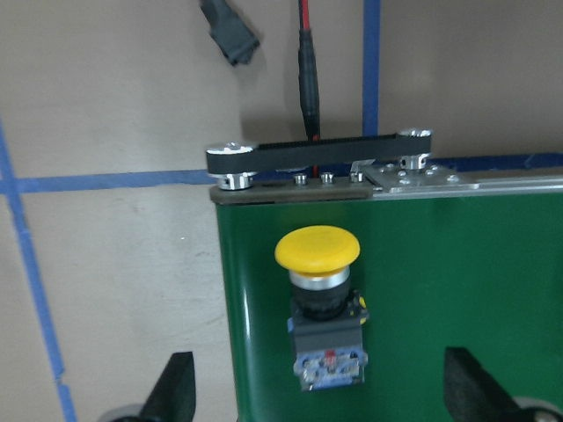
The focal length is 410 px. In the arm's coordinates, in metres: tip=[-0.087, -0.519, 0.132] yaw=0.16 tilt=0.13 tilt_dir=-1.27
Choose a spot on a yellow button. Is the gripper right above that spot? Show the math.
Yellow button: pixel (318, 251)
Going straight down, the gripper lands at: (308, 311)
Offset right in the image ≈ 0.005 m
Offset up in the image ≈ 0.031 m
Image right, in the arm's axes = (cos(yaw), sin(yaw)) = (cos(0.16), sin(0.16)) = (0.987, 0.159)
Image up, in the arm's axes = (-sin(yaw), cos(yaw)) = (-0.159, 0.987)
Move = offset right × image right + offset up × image up = 0.005 × (0.987, 0.159) + 0.031 × (-0.159, 0.987) = (0.000, 0.031) m
Target = tip + move = (-0.087, -0.519) + (0.000, 0.031) = (-0.087, -0.488) m
Distance to move = √(0.000² + 0.031²) = 0.031 m
Lined up (within 0.02 m)? 0.031 ≥ 0.02, so no
